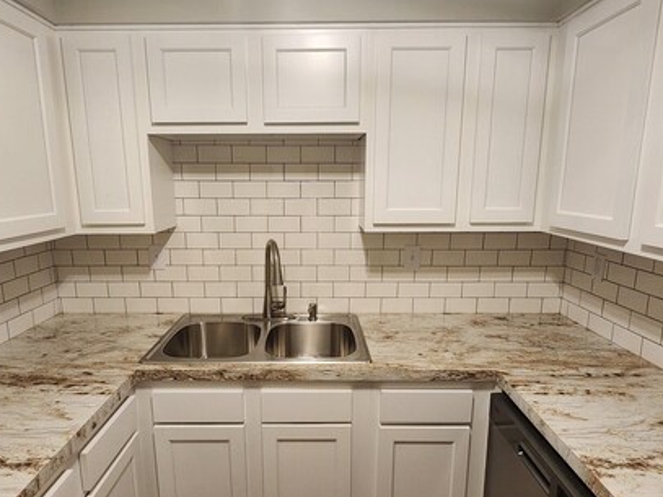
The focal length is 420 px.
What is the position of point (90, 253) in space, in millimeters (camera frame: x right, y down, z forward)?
(-1138, 26, 1930)

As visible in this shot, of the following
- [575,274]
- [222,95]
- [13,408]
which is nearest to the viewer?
[13,408]

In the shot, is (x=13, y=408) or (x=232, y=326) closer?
(x=13, y=408)

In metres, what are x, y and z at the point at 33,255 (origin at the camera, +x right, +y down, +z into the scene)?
(-1.32, 0.03, 1.80)

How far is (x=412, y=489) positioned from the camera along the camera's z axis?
154cm

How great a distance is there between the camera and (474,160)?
66.1 inches

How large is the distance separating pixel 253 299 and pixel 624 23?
1.68 metres

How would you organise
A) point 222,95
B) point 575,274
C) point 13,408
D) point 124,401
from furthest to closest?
1. point 575,274
2. point 222,95
3. point 124,401
4. point 13,408

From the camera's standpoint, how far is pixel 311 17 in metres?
1.57

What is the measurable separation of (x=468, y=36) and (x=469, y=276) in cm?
101

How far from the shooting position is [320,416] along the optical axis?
4.85ft

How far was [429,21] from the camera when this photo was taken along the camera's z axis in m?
1.59

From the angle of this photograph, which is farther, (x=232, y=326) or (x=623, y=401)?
(x=232, y=326)

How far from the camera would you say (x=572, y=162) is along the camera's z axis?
5.03 feet

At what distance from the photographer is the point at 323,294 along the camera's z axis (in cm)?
200

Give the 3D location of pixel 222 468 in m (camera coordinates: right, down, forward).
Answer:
(-0.40, 0.82, 1.50)

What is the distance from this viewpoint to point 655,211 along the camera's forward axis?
115cm

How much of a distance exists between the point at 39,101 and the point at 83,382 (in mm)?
976

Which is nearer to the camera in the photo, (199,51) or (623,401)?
(623,401)

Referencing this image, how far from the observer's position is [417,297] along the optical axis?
2006mm

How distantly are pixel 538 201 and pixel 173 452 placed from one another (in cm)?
170

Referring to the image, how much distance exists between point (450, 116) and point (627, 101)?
1.84 feet

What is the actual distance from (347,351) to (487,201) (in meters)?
0.85
